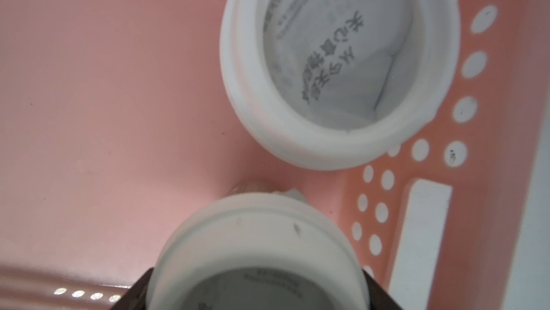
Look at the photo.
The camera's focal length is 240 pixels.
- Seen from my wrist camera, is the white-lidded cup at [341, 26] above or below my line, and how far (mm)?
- up by 85 millimetres
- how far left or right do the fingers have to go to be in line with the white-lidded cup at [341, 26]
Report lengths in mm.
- right by 28 millimetres
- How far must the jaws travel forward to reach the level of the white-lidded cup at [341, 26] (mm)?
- 20 millimetres
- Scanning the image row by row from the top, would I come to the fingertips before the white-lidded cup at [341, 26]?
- no
